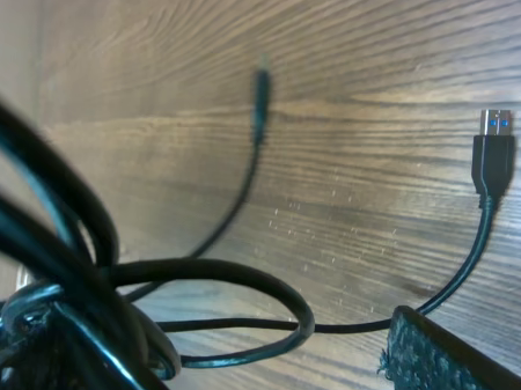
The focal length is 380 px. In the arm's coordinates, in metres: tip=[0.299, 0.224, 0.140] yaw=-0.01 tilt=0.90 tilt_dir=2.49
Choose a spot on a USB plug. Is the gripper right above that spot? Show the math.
USB plug: pixel (493, 157)
Spot straight below the gripper: (446, 263)
Offset right in the picture ≈ 0.023 m
Offset up in the picture ≈ 0.055 m
Picture right, in the arm's axes = (cos(yaw), sin(yaw)) = (cos(-0.01), sin(-0.01)) = (1.000, -0.010)
Picture up, in the arm's axes = (-sin(yaw), cos(yaw)) = (0.010, 1.000)
Move = offset right × picture right + offset up × picture up = 0.023 × (1.000, -0.010) + 0.055 × (0.010, 1.000) = (0.024, 0.055) m
Target = tip + move = (0.299, 0.224) + (0.024, 0.055) = (0.323, 0.279) m
Distance to move = √(0.024² + 0.055²) = 0.060 m
Lined up (within 0.02 m)? 0.060 ≥ 0.02, so no
